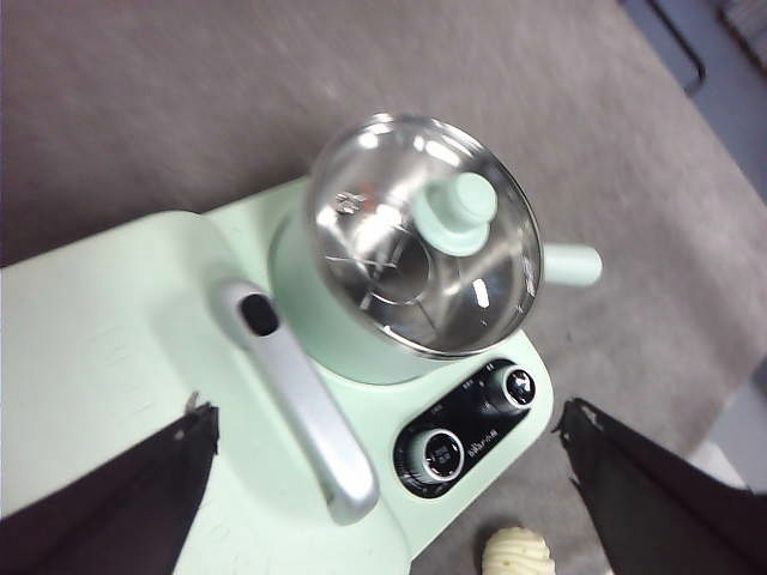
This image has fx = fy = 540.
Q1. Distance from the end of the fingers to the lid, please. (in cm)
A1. 18.7 centimeters

